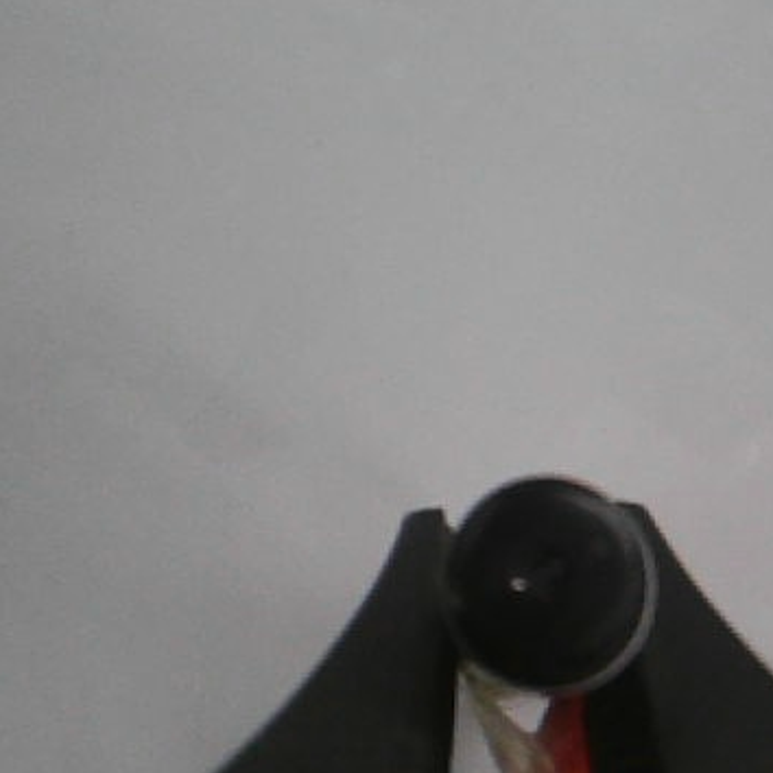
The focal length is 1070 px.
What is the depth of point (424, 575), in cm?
9.7
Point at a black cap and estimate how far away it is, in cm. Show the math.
Position in the image: (551, 573)
Endpoints: (517, 684), (583, 485)
Size in the image = √((583 - 517)² + (684 - 485)²) = 210 px
Real size ≈ 1.5 cm
Depth = focal length × real size / size in the image = 1070 × 1.5 / 210 = 7.6 cm
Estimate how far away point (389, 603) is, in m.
0.093
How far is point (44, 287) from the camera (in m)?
0.250
